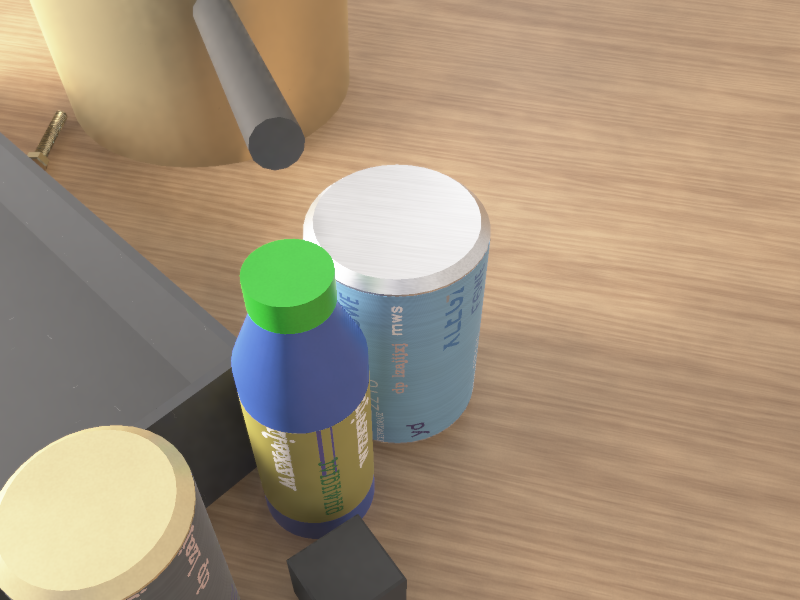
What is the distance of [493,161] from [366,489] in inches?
9.99

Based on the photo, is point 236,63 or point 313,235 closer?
point 313,235

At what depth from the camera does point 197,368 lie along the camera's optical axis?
14.49 inches

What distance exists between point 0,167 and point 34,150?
95mm

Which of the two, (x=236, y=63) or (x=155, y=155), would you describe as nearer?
(x=236, y=63)

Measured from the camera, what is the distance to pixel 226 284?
440 mm

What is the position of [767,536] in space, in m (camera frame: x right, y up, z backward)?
(0.157, -0.101, -0.342)

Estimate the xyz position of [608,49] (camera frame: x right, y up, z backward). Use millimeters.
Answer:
(156, 188, -600)

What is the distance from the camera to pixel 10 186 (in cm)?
43.8

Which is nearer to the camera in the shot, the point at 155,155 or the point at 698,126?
the point at 155,155

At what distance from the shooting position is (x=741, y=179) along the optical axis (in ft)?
1.638

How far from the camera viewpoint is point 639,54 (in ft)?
1.952

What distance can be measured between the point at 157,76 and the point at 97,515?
12.49 inches

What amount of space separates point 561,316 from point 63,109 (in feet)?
1.206

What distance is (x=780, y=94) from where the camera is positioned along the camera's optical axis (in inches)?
22.06

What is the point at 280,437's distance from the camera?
283 mm

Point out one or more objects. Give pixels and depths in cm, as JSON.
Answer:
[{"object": "bottle", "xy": [304, 389], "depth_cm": 26.6}, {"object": "bolt", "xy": [48, 140], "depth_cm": 51.2}]

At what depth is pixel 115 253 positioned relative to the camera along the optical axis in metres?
0.360
